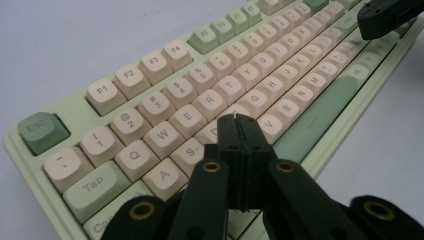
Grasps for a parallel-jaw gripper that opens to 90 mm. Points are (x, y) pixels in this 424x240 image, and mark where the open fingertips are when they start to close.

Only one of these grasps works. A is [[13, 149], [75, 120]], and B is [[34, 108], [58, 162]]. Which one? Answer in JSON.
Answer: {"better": "A", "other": "blocked"}

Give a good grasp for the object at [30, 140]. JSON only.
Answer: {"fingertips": [[6, 163], [76, 109]]}

